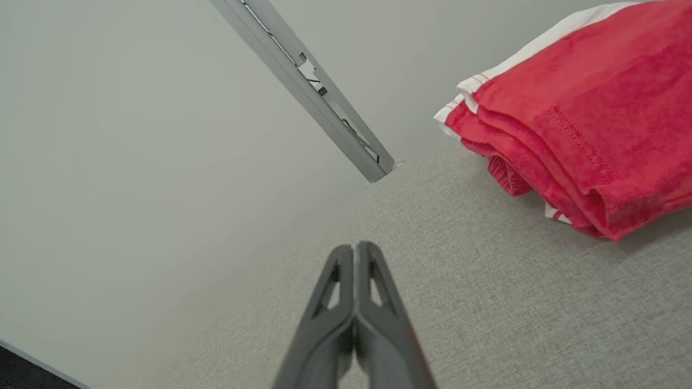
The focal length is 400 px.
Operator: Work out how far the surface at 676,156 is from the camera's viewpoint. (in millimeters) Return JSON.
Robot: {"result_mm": 183}
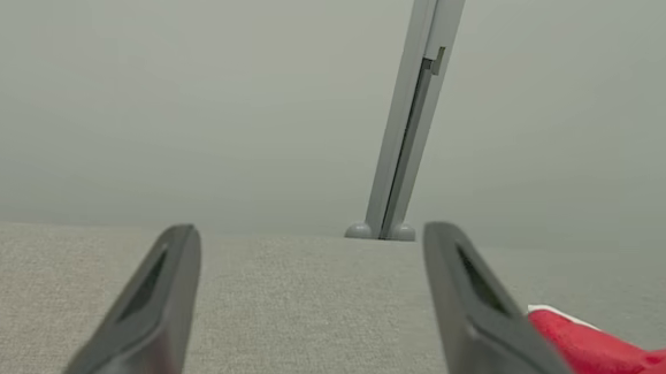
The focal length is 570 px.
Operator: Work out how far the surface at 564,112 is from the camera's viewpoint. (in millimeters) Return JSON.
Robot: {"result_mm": 801}
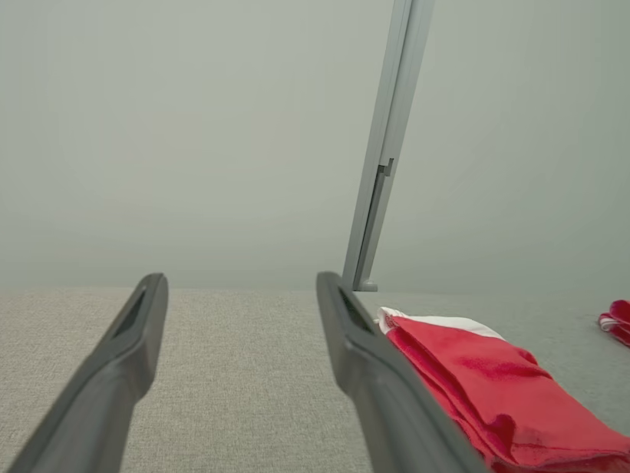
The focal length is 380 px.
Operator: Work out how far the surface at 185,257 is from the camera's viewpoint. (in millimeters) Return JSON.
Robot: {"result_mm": 694}
